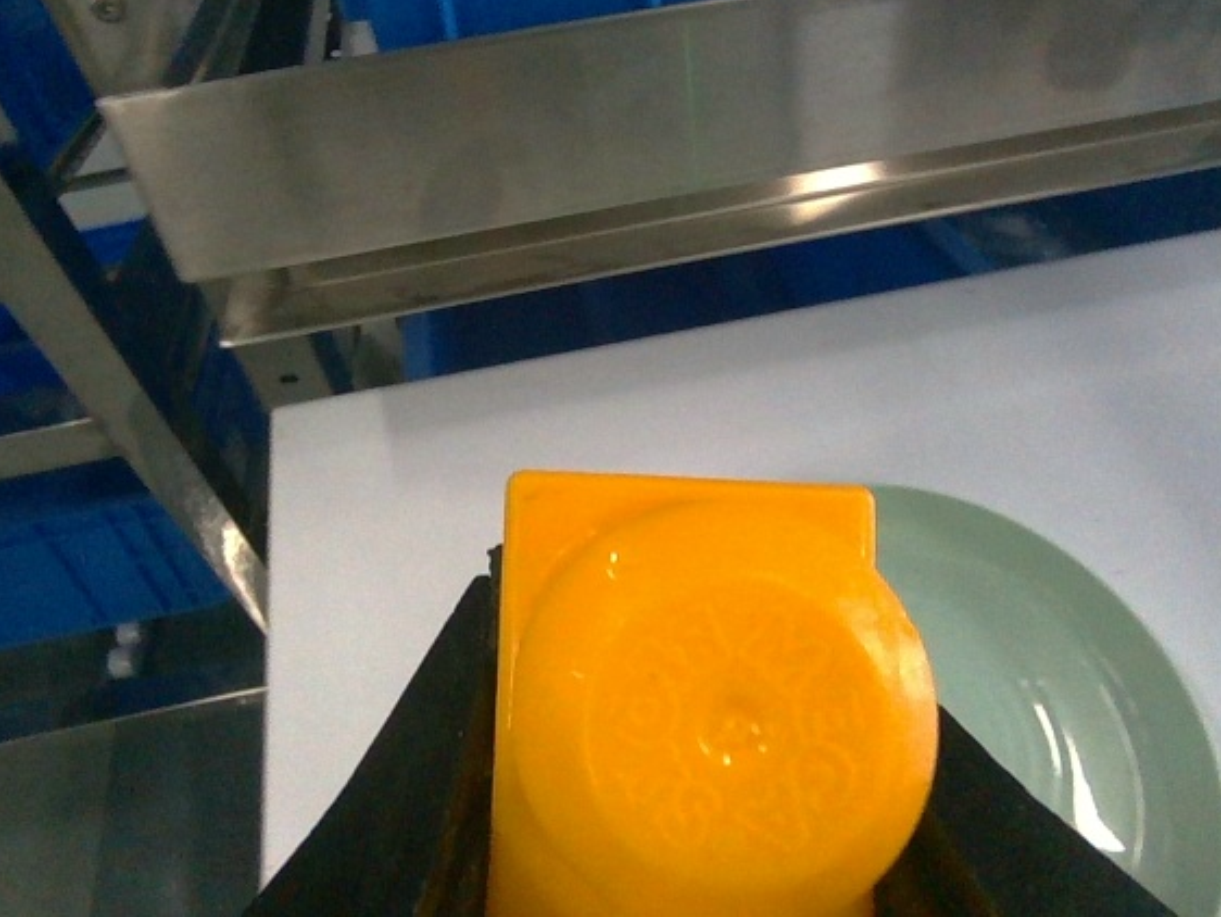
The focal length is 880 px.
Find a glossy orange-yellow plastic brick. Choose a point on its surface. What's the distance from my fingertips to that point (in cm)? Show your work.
Where the fingertips would meet: at (631, 613), depth ≈ 10.0 cm
Glossy orange-yellow plastic brick: at (715, 715), depth ≈ 6.3 cm
Forward = object depth - fingertip depth = 6.3 - 10.0 = -3.7 cm
Right of the fingertips ≈ 0.3 cm
Down from the fingertips ≈ -0.1 cm
Straight-line distance = √(forward² + right² + down²) = √((-3.7)² + 0.3² + (-0.1)²) = 3.7 cm
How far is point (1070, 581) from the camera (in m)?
0.314
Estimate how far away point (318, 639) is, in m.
0.340
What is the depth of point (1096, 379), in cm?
39.0
